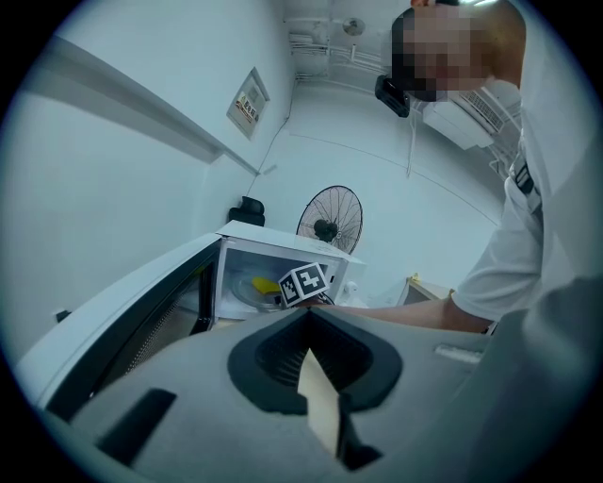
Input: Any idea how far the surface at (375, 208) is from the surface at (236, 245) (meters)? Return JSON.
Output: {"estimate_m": 1.70}
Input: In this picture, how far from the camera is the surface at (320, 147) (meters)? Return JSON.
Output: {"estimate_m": 1.60}
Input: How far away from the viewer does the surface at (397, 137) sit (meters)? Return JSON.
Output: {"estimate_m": 1.47}
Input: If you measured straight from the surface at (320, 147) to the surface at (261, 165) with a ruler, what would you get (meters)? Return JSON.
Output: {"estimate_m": 0.77}
